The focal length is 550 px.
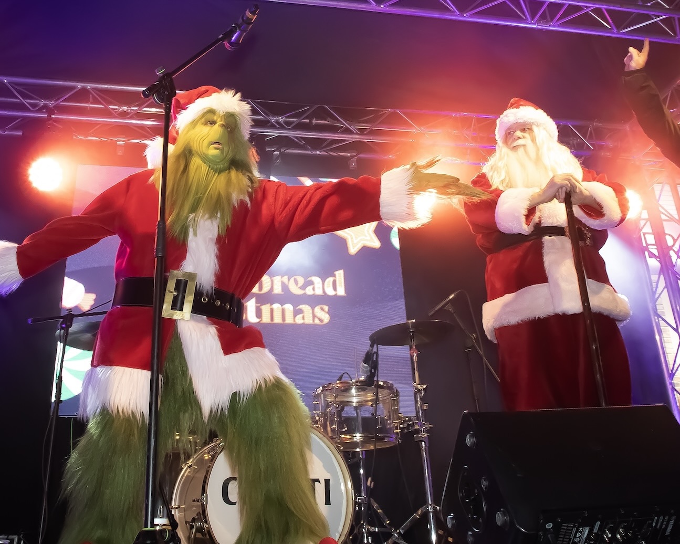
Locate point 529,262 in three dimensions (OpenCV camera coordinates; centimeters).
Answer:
(93, -5, 270)

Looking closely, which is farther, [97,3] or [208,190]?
[97,3]

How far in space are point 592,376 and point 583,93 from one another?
310 cm

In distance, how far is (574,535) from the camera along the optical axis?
4.52 feet

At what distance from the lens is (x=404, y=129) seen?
188 inches

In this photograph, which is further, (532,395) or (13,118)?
(13,118)

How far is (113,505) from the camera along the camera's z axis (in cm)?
155

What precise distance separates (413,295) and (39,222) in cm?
299

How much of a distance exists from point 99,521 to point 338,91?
3.71 meters

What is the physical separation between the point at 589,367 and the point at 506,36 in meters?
2.73

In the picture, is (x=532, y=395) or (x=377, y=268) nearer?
(x=532, y=395)

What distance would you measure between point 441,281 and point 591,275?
2.21 metres

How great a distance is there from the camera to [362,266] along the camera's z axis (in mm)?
4500

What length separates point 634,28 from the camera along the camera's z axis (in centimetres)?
403

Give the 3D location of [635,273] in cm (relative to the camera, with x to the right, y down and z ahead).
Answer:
(272, 1, 504)

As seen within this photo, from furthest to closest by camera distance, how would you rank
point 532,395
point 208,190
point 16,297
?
point 16,297 → point 532,395 → point 208,190

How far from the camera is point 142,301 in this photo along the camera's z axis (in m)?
1.80

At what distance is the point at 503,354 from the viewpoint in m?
2.69

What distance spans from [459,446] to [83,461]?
1.11 meters

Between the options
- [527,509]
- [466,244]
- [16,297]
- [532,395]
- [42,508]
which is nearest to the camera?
[527,509]

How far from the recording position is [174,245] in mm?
1886

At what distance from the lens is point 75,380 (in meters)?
3.71

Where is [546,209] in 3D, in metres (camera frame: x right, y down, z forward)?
(1.01, -0.31, 2.69)
